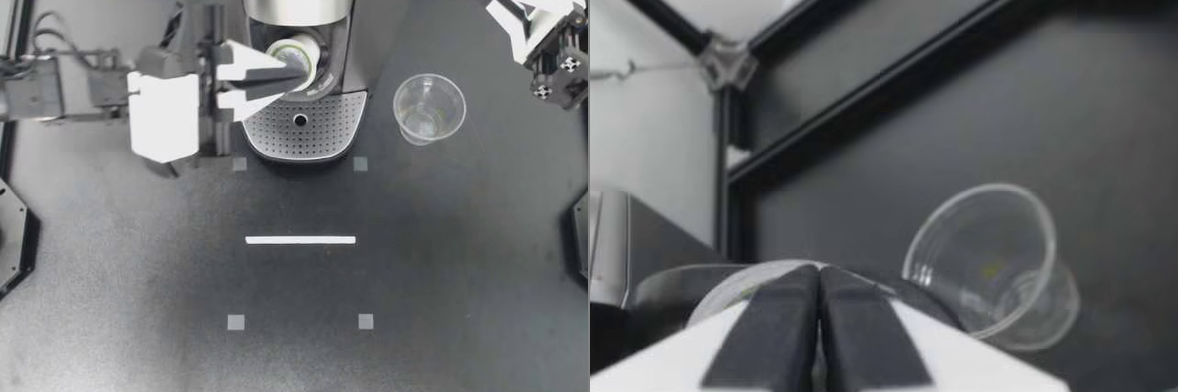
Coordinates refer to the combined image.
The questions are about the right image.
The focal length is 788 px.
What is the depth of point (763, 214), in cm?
66.5
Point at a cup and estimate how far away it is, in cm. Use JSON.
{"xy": [996, 263], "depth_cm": 46.8}
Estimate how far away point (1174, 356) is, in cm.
39.4
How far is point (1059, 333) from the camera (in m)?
0.438
